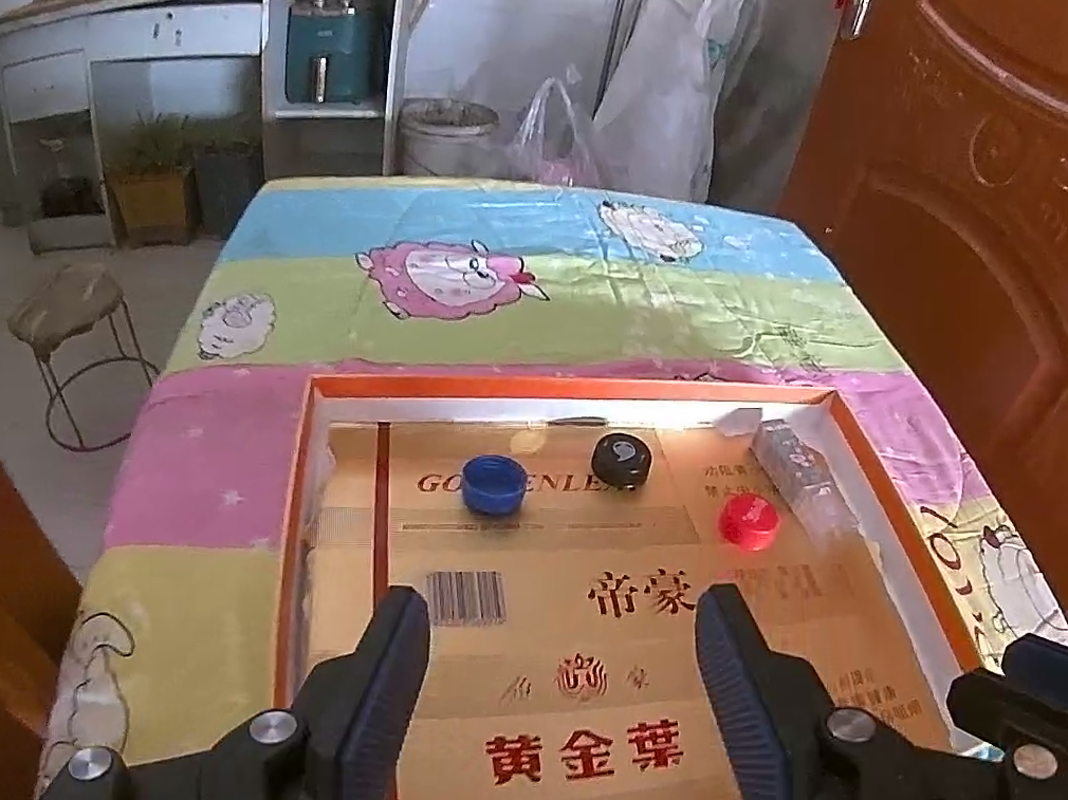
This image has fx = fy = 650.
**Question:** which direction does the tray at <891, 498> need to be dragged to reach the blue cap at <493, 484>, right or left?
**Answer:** left

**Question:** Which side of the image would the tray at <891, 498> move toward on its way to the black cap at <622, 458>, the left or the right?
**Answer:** left

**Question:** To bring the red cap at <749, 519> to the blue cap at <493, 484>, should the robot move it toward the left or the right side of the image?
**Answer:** left

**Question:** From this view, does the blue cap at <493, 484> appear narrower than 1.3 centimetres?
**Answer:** nope

